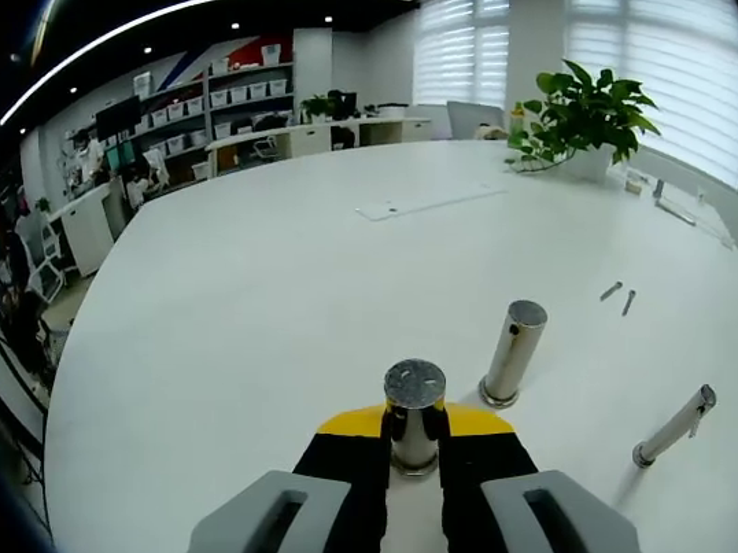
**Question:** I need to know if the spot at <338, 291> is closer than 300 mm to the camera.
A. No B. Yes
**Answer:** B

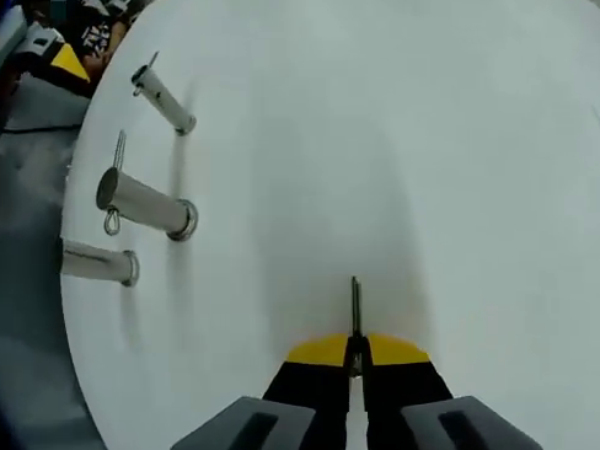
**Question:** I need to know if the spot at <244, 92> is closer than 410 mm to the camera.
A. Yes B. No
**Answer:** A

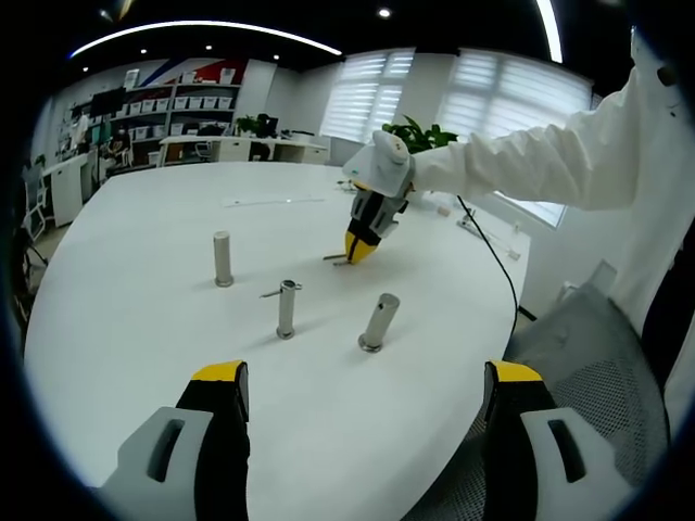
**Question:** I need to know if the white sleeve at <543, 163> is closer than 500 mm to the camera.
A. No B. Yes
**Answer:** B

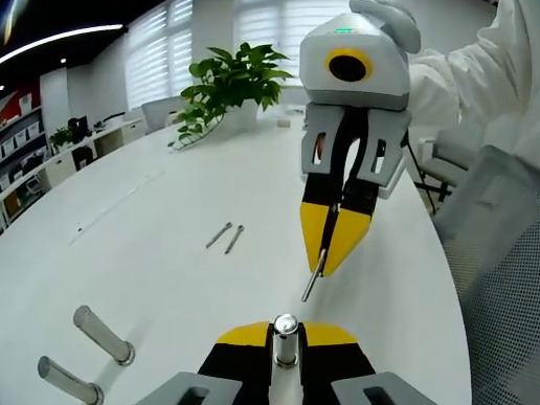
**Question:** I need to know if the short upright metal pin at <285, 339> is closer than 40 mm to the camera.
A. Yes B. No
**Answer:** B

